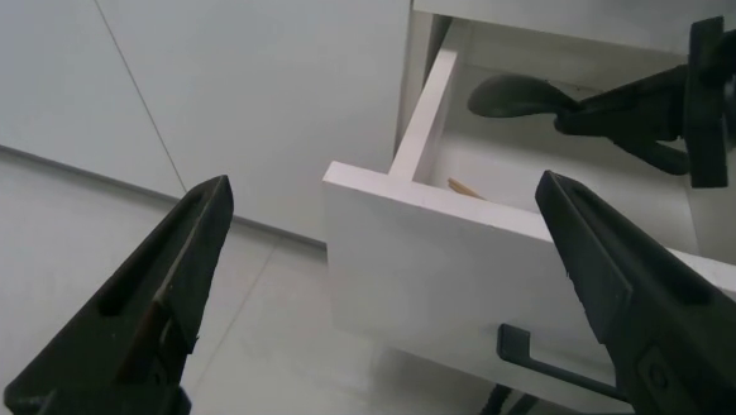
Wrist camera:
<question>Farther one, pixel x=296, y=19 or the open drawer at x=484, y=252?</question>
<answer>Pixel x=296, y=19 is further.</answer>
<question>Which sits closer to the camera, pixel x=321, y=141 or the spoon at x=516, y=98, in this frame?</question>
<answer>That would be the spoon at x=516, y=98.</answer>
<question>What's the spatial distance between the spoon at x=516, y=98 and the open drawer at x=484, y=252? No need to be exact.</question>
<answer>Around 11 cm.</answer>
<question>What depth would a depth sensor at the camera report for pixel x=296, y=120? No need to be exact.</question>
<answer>53 cm from the camera.</answer>
